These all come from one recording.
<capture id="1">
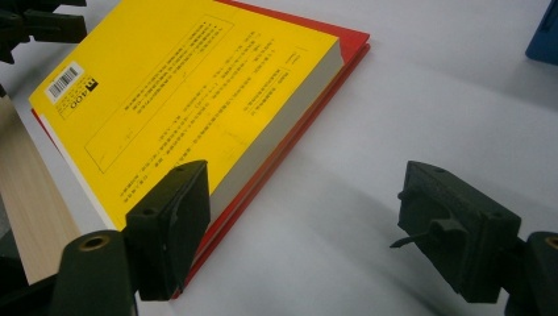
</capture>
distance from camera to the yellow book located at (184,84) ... 0.168 meters
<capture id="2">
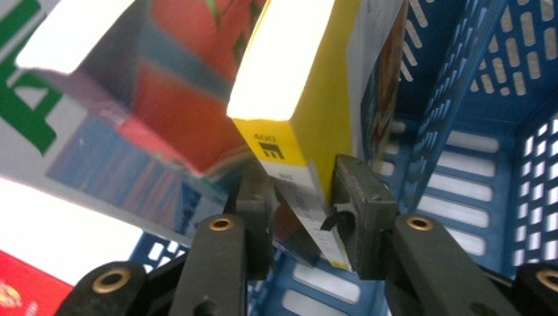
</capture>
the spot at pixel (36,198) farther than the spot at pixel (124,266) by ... 0.302 meters
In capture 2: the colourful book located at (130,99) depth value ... 0.052 meters
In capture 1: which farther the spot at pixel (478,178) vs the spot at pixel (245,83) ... the spot at pixel (245,83)
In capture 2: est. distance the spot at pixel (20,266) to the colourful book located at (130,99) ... 0.384 meters
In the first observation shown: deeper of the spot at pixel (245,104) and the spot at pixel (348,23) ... the spot at pixel (348,23)
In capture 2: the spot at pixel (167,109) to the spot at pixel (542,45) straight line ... 0.237 meters
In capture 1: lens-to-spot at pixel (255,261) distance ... 0.139 meters
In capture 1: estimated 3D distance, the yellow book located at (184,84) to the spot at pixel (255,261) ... 0.107 meters
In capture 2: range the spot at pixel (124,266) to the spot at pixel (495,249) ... 0.267 meters
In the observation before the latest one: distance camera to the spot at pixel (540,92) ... 0.125 meters
